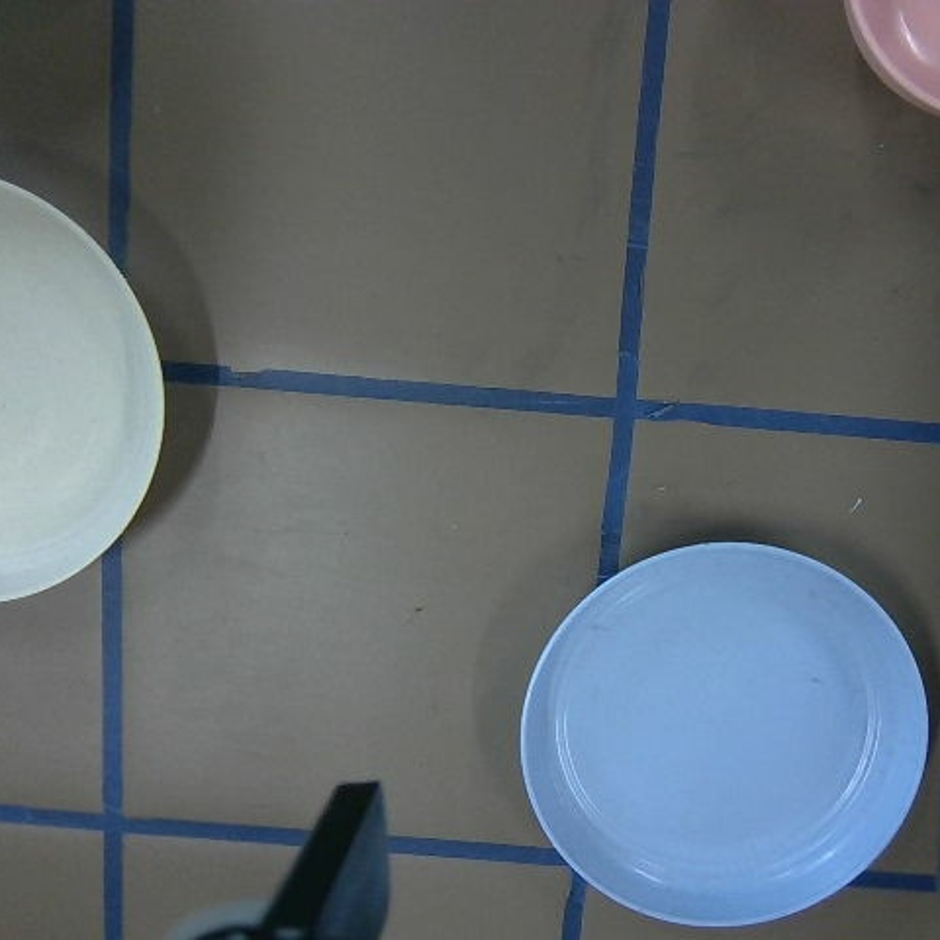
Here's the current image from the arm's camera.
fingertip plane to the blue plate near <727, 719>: 30.0 cm.
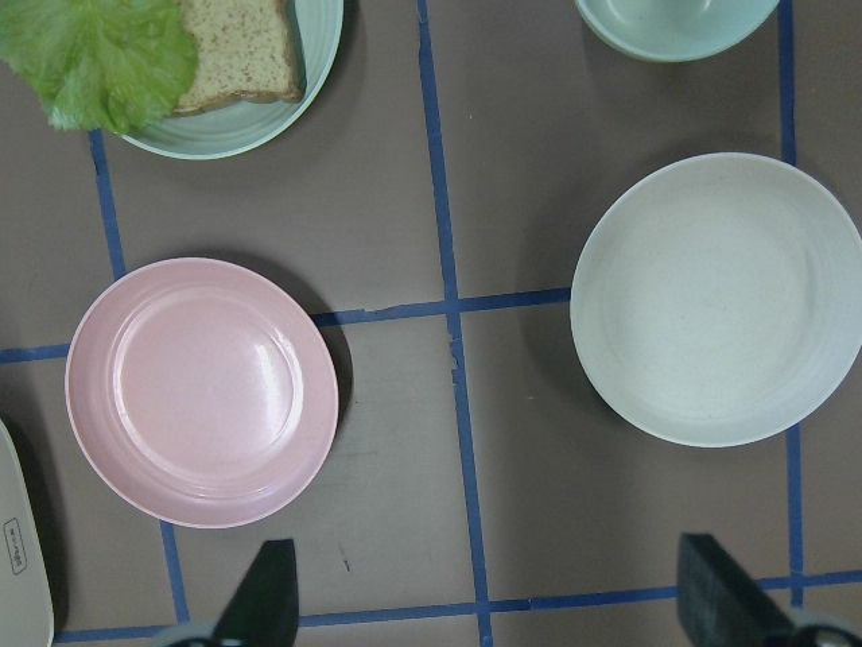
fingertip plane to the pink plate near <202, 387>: 31.5 cm.
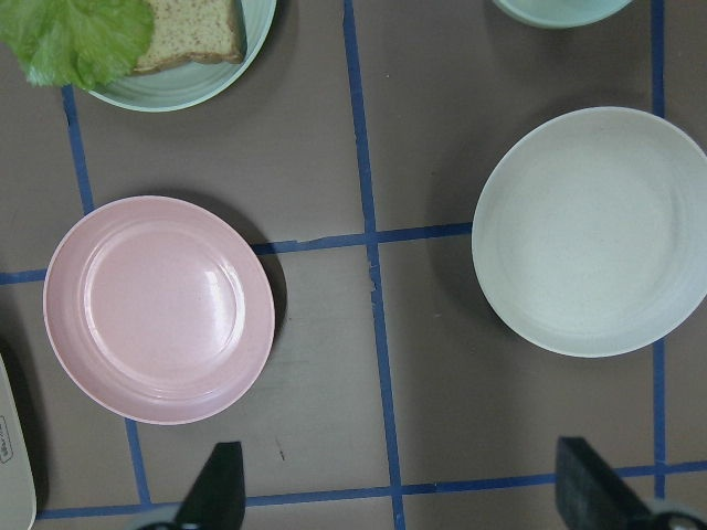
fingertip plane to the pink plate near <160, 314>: 30.3 cm.
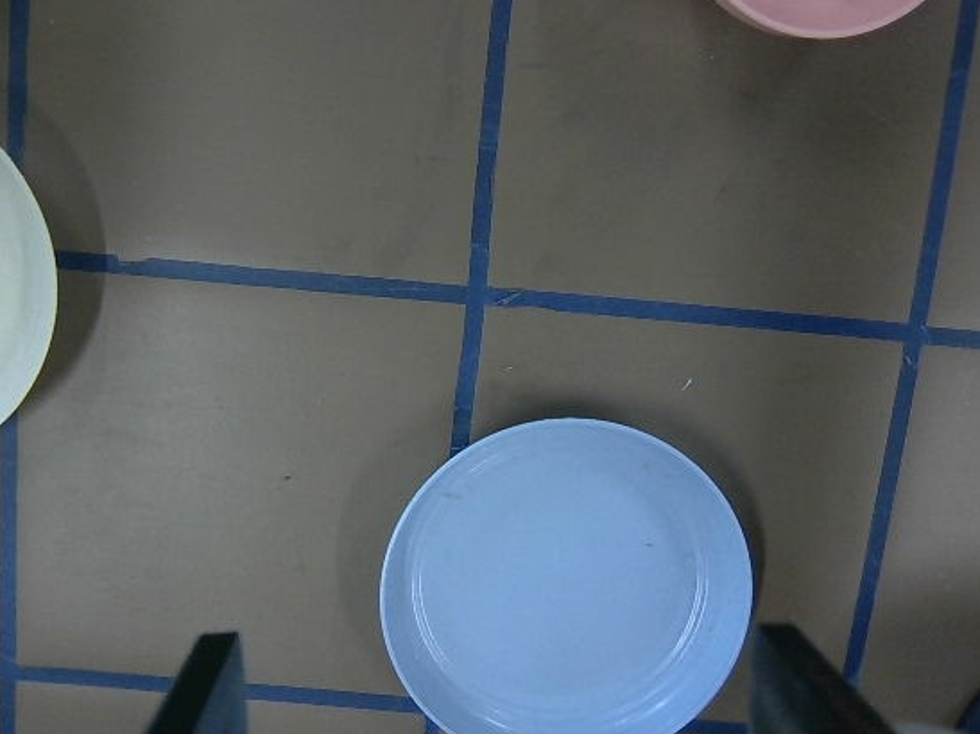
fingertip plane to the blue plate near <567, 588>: 30.0 cm.
